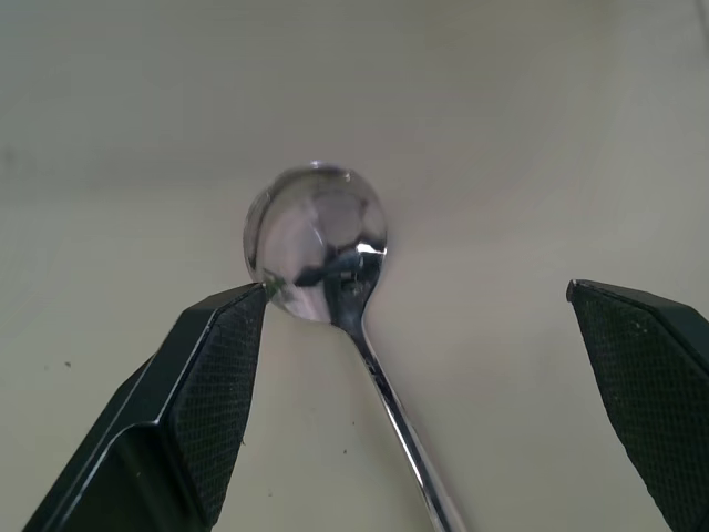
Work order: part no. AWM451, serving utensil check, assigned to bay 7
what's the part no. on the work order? The part number on the work order is AWM451.
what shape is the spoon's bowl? Round, nearly circular
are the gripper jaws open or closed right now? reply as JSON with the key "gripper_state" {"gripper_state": "open"}
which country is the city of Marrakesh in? Marrakesh is in Morocco.
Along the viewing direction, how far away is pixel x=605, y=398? Its depth is about 0.088 m.
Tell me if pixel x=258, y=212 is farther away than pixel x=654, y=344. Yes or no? Yes.
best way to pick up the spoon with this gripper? Close the jaws across the narrow handle rather than the smooth, shiny bowl, which could slip.
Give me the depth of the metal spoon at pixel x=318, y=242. About 0.130 m.
